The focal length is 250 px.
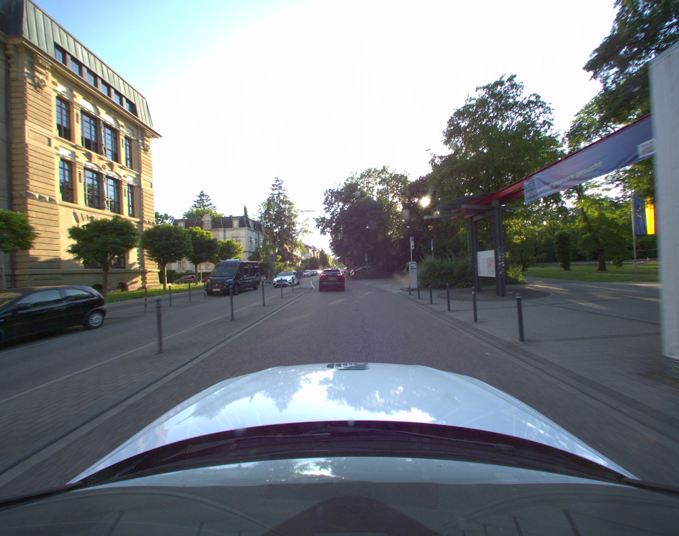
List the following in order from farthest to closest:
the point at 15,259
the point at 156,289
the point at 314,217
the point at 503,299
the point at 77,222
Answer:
the point at 314,217, the point at 156,289, the point at 77,222, the point at 15,259, the point at 503,299

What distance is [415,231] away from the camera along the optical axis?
27286mm

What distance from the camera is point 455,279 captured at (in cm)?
1518

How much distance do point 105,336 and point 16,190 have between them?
18.6 m

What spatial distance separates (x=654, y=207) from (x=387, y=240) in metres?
29.5

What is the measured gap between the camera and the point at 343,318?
300 inches

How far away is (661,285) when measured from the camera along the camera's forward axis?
10.4 ft

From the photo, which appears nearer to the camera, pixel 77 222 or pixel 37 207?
pixel 37 207

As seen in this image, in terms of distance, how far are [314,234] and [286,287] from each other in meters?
50.1

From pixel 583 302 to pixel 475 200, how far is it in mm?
5846

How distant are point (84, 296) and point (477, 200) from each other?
608 inches

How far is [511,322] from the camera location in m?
6.20

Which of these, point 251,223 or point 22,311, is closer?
point 22,311

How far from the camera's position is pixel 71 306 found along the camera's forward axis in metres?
7.64

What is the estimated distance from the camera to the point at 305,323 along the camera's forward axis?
7.05 meters

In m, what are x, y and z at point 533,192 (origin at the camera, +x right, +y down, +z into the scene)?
(6.10, -2.37, 8.20)

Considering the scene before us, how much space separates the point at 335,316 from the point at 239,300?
28.0ft

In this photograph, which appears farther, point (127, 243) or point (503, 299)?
point (127, 243)

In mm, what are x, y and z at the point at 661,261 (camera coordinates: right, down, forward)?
(3942, -60, 3161)

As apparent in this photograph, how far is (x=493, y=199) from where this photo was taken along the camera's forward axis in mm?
10536

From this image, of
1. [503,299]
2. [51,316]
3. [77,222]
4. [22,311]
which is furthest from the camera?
[77,222]

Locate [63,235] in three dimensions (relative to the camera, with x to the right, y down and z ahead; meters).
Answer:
(-20.17, -2.19, 18.25)

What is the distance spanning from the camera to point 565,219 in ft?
46.8
